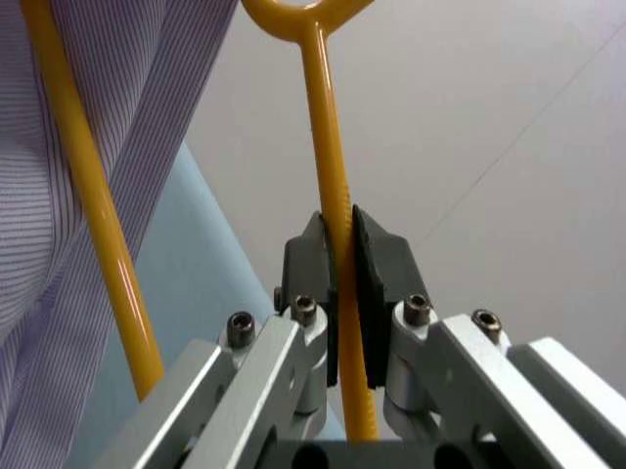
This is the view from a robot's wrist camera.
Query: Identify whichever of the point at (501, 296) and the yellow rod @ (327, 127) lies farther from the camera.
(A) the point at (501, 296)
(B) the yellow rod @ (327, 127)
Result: (A) the point at (501, 296)
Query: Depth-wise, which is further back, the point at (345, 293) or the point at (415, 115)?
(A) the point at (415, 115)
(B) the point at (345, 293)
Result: (A) the point at (415, 115)
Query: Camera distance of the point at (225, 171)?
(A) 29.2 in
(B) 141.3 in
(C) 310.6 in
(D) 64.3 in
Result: (A) 29.2 in
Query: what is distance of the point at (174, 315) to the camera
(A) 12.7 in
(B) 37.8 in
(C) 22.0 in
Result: (C) 22.0 in
